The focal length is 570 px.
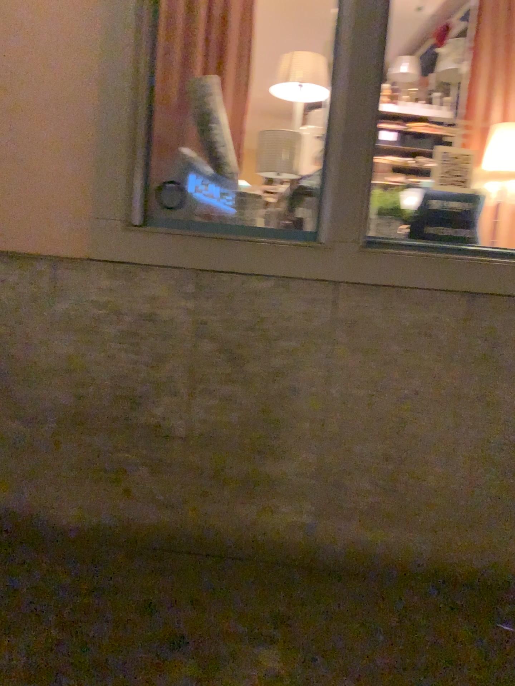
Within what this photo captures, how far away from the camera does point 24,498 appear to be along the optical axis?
8.23 ft

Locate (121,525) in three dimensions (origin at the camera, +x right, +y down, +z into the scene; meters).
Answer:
(-0.61, 0.85, 2.55)

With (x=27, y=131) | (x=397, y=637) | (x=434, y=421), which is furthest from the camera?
(x=434, y=421)

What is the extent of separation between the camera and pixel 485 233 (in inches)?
108

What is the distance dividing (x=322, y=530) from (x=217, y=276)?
1.25 metres

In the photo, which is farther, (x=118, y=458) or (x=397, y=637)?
(x=118, y=458)

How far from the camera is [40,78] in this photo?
238 cm

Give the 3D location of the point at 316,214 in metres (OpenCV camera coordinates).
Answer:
(0.29, -0.58, 2.72)

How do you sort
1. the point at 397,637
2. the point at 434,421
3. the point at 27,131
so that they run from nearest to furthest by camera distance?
the point at 397,637, the point at 27,131, the point at 434,421

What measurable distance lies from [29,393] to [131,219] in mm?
873

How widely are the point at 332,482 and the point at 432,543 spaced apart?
558 millimetres

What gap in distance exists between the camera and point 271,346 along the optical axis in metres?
2.52

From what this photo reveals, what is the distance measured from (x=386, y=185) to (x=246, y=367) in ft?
4.53

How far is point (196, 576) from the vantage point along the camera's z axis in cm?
238

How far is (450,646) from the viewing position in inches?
86.7

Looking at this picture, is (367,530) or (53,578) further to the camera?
(367,530)

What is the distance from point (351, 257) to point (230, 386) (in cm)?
78

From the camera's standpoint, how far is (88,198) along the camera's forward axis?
2.44 meters

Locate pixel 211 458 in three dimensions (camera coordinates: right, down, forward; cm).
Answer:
(-20, 55, 254)

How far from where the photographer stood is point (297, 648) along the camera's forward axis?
2047 mm

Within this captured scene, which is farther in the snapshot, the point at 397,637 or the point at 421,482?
the point at 421,482

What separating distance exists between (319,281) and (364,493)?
38.7 inches

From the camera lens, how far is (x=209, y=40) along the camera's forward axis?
9.41 feet
